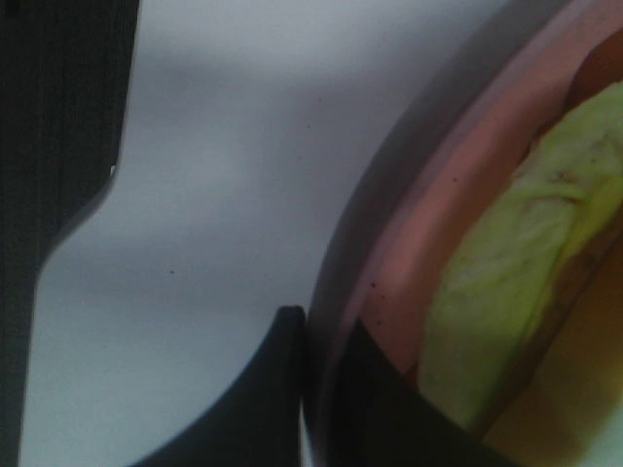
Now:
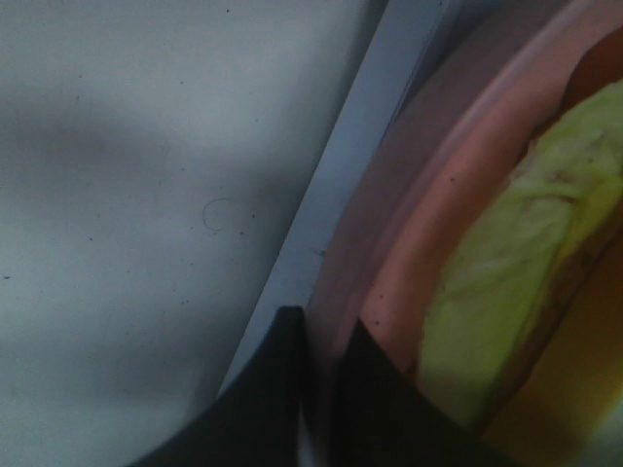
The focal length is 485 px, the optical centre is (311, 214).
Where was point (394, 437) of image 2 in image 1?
on the gripper
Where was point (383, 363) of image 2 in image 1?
on the gripper
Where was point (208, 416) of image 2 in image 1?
on the gripper
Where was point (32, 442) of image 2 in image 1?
out of view
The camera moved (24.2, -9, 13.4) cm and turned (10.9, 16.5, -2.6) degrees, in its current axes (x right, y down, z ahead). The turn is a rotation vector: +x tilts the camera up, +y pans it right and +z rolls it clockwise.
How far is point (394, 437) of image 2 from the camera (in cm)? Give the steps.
Match in image 1: it moves with the camera, so can't triangulate
Estimated depth ≈ 6.6 cm
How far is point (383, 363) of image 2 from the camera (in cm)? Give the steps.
Match in image 1: it moves with the camera, so can't triangulate
Estimated depth ≈ 8.8 cm
